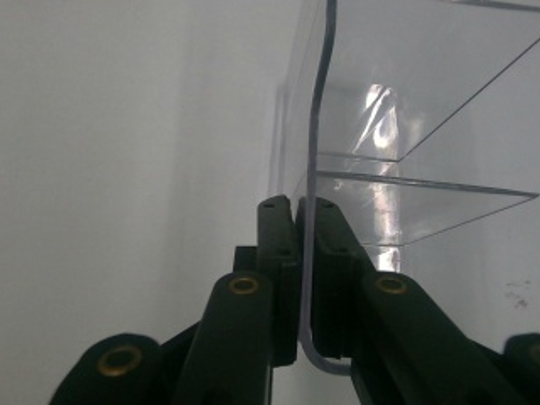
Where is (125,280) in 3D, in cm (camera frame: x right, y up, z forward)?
(-6.6, -3.6, 16.5)

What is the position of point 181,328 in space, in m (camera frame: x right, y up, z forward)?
(-0.040, -0.056, 0.163)

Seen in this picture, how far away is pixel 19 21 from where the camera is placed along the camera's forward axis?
188mm

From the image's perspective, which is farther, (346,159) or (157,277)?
(346,159)

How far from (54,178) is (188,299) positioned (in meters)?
0.087

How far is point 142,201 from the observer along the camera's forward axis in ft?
0.571

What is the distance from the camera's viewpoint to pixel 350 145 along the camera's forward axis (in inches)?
7.63

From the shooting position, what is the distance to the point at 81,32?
19.1 centimetres

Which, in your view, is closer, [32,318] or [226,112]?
[32,318]

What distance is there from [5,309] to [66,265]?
0.030 metres

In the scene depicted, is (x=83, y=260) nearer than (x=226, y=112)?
Yes

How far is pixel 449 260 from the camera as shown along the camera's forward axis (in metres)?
0.181

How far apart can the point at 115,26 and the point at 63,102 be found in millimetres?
51

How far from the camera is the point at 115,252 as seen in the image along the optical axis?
16.7 centimetres

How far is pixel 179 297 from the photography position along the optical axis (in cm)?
16.6

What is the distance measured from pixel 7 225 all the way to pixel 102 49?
0.330 feet

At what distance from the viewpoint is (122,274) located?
0.541 feet

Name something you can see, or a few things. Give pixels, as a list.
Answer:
- thin wall [314,134]
